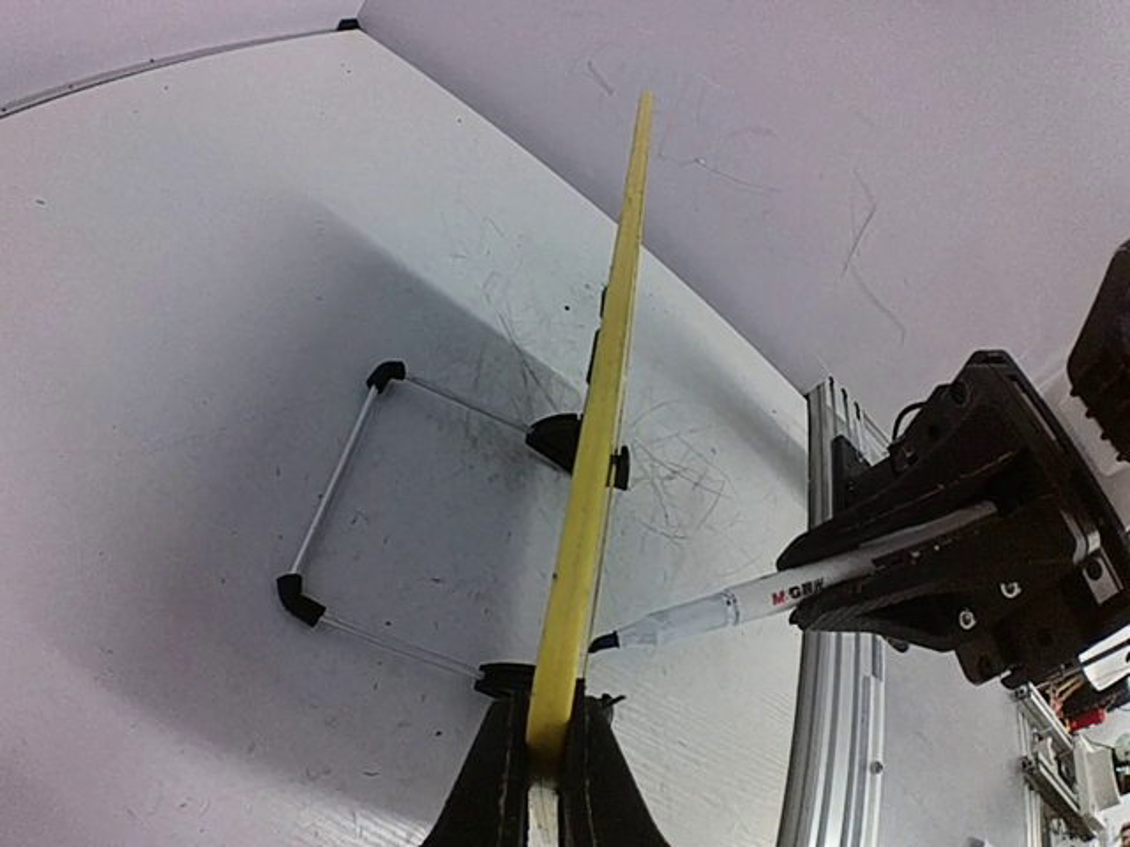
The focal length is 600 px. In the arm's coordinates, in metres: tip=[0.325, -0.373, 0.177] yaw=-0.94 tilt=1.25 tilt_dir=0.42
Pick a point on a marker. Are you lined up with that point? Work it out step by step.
Marker: pixel (770, 595)
Spot straight below the gripper: (320, 782)
Gap right in the image ≈ 0.059 m
Gap up in the image ≈ 0.034 m
Image right, in the arm's axes = (cos(yaw), sin(yaw)) = (cos(-0.94), sin(-0.94)) = (0.590, -0.808)
Image up, in the arm's axes = (-sin(yaw), cos(yaw)) = (0.808, 0.590)
Move = gap right * image right + gap up * image up = 0.059 * (0.590, -0.808) + 0.034 * (0.808, 0.590) = (0.062, -0.028) m
Goal = tip + move = (0.325, -0.373) + (0.062, -0.028) = (0.387, -0.401) m
Length of the move = sqrt(0.062^2 + (-0.028)^2) = 0.068 m
Lined up (within 0.02 m)? 0.068 >= 0.02, so no
